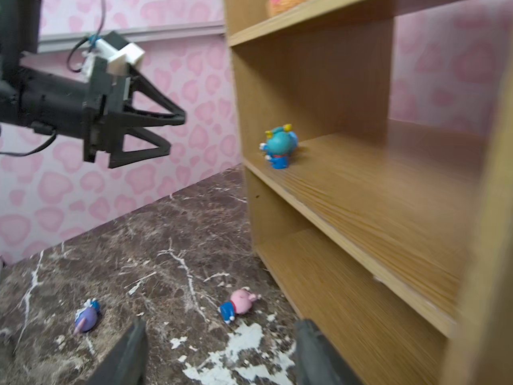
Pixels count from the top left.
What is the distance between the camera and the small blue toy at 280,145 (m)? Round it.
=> Approx. 0.34m
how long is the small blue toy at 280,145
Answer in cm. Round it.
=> Approx. 6cm
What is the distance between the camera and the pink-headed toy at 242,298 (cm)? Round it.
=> Approx. 36cm
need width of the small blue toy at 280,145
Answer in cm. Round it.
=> Approx. 4cm
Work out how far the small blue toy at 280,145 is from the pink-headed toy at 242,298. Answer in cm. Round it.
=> Approx. 19cm
